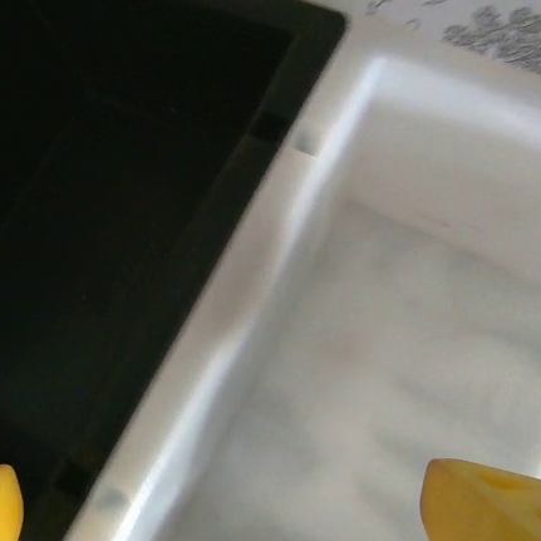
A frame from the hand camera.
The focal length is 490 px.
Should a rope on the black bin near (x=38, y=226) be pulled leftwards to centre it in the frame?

no

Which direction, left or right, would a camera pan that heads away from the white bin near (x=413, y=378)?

left

